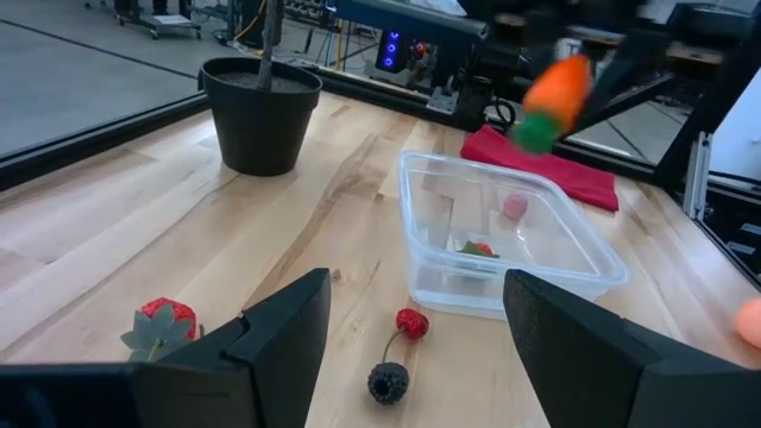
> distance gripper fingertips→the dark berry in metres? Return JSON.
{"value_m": 0.141}
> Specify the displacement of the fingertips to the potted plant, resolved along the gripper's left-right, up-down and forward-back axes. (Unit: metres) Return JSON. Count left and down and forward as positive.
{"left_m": 0.126, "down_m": -0.025, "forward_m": 0.282}
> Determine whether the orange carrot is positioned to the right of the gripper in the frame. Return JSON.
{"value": true}
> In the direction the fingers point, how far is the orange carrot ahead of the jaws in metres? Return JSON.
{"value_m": 0.178}
